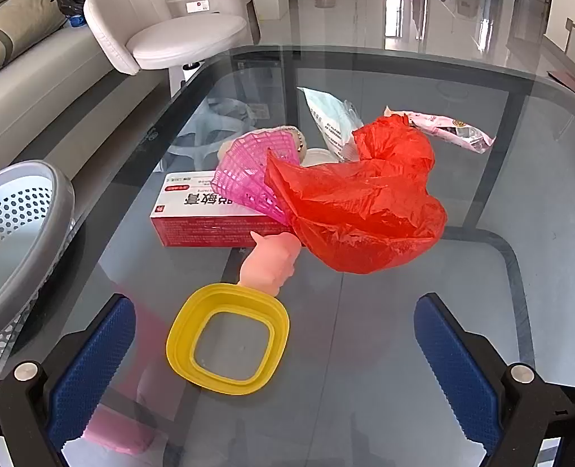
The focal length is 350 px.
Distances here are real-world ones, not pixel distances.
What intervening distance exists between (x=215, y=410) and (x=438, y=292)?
0.18m

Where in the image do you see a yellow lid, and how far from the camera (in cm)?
(229, 347), 21.5 cm

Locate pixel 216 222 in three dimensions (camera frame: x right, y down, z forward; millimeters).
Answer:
(-51, -8, 246)

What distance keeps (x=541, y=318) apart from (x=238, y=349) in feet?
0.76

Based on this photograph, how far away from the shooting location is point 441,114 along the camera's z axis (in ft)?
1.35

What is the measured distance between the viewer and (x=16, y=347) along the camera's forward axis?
21.4 centimetres

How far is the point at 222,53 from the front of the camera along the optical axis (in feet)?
1.78

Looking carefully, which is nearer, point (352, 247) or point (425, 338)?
point (425, 338)

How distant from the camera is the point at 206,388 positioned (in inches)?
8.00

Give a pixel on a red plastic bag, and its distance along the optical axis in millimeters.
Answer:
(358, 209), 151 millimeters

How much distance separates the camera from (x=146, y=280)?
0.854 feet

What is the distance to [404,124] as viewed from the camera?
24.3cm

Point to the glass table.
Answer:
[555, 276]

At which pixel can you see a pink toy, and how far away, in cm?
(270,262), 22.5 cm

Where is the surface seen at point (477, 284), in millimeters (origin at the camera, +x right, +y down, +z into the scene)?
(149, 42, 240)

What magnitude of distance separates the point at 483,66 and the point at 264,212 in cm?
51.3

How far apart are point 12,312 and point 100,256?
9.9 cm

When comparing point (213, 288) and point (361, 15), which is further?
point (361, 15)

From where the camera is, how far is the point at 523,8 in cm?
296.5

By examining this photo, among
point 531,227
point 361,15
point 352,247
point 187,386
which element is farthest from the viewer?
point 361,15

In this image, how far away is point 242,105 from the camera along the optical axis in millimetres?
435
